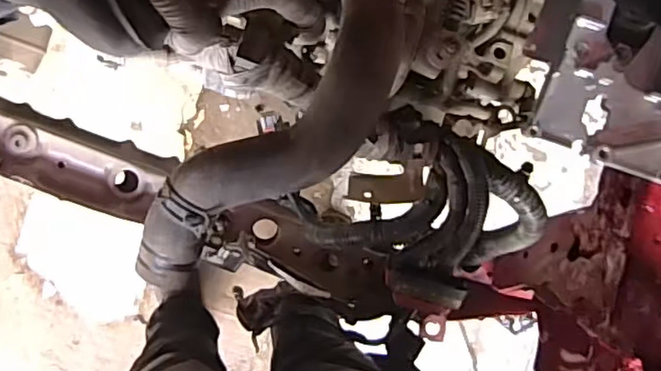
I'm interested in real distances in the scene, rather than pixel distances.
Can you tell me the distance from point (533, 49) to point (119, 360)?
1.185 meters

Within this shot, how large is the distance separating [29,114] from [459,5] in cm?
60.5

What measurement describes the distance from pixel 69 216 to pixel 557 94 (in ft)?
3.737

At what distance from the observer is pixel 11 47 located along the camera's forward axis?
0.682 m

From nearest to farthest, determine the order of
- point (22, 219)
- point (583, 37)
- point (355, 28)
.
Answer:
point (355, 28)
point (583, 37)
point (22, 219)

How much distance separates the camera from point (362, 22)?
1.207ft

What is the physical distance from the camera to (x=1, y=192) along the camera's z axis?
51.71 inches

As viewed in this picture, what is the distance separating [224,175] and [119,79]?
1015 mm

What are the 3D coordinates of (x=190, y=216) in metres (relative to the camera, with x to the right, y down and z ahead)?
(-0.089, 0.019, 0.385)

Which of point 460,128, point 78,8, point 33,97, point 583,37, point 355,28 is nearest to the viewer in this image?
point 78,8

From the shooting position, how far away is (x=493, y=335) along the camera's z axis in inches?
58.64

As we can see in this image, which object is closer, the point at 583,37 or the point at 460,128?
the point at 583,37

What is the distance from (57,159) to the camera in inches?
31.36

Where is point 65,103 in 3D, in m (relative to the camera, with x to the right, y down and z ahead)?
(-0.562, -0.176, 1.238)

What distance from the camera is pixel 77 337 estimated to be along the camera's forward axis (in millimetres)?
1389

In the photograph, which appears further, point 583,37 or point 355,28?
point 583,37

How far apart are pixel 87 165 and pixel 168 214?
1.581 feet

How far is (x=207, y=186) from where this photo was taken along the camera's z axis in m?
0.378

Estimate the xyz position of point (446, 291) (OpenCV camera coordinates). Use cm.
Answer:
(11.5, 10.3, 63.2)

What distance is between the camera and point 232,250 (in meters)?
0.754

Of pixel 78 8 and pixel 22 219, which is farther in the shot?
pixel 22 219

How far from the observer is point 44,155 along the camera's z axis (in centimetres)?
79.1

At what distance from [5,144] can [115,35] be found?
0.538 m
